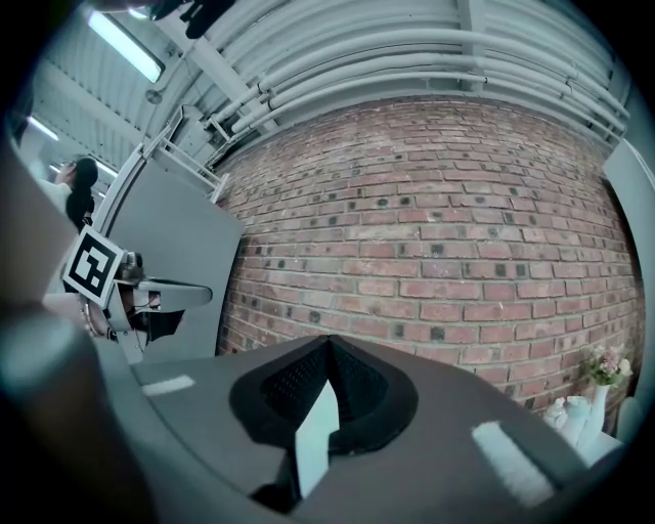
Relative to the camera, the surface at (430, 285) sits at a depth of 0.377 metres.
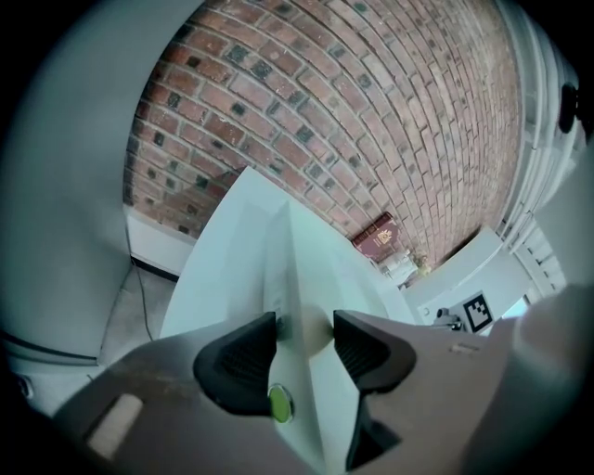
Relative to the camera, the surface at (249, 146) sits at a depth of 0.326 metres.
